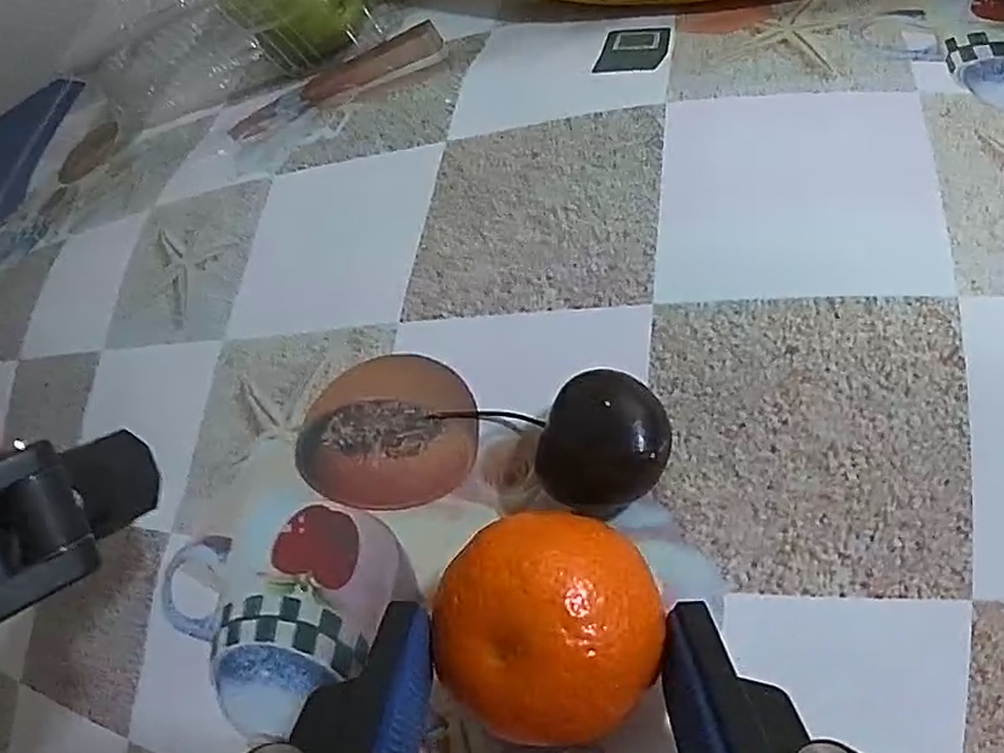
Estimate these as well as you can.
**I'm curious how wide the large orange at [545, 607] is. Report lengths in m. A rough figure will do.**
Approx. 0.04 m.

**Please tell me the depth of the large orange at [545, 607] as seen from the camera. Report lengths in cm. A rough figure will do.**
Approx. 11 cm.

